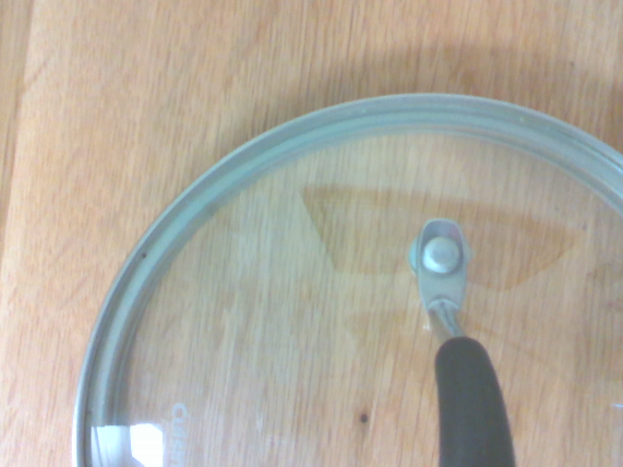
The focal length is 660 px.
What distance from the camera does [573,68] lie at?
179 millimetres

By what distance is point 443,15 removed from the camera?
17.7 centimetres

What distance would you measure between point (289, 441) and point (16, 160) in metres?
0.105

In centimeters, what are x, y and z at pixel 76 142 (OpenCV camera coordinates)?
(-6.3, -2.4, 17.6)

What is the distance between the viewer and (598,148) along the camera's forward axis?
16.8cm

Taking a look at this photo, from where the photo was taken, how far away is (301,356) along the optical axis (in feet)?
0.585

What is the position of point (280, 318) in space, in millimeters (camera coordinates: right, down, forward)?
(-8, 23, 178)

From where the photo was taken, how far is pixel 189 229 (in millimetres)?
172

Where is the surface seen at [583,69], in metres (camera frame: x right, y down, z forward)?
(0.072, -0.044, 0.179)

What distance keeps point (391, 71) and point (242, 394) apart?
9.5cm

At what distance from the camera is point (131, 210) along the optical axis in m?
0.178

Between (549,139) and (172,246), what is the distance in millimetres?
100

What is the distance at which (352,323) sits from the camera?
0.178m

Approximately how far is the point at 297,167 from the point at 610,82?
8.7 centimetres

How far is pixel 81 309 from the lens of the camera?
179 mm

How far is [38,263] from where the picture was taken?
0.584 feet

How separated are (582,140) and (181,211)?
103 mm

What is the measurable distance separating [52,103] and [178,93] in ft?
0.109
